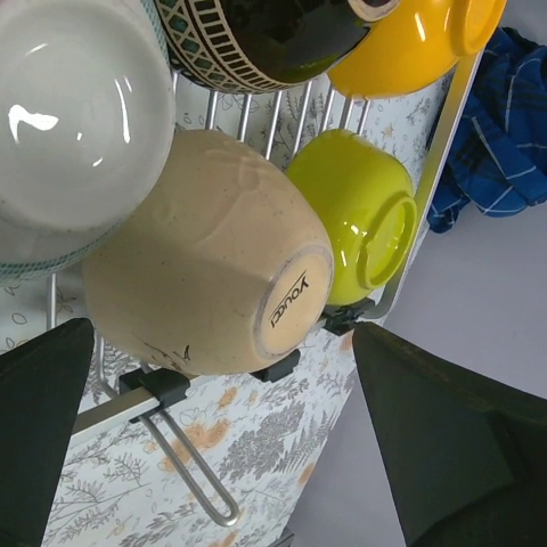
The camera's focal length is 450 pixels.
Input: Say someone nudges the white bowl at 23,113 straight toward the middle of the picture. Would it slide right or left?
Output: right
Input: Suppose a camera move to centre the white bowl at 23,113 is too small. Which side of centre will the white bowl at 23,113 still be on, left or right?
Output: left
